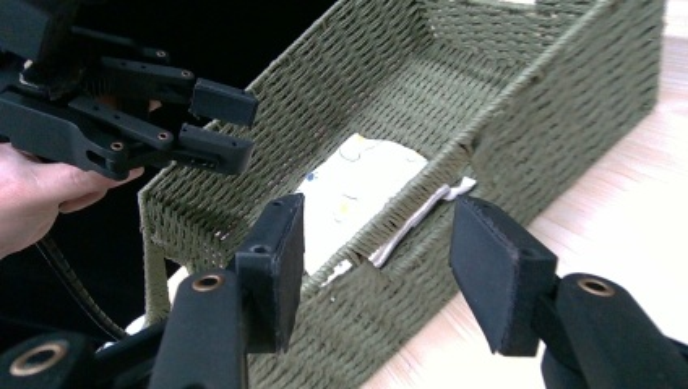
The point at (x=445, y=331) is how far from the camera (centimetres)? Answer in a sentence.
The camera is 25.5 centimetres from the point at (x=445, y=331).

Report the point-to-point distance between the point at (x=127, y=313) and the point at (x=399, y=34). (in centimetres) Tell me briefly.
132.4 centimetres or so.

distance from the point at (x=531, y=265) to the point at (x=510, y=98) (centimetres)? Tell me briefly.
Roughly 14.4 centimetres in a straight line.

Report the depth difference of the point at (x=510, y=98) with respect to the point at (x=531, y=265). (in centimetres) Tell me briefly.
by 11.8 centimetres

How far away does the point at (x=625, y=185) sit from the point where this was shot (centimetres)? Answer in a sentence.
The camera is 24.4 centimetres from the point at (x=625, y=185).

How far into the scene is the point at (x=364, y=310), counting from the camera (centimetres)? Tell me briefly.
Close to 21.9 centimetres.

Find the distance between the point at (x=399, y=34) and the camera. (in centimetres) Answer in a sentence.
The camera is 42.6 centimetres from the point at (x=399, y=34).

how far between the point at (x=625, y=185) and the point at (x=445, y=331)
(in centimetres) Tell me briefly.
About 16.3 centimetres apart.

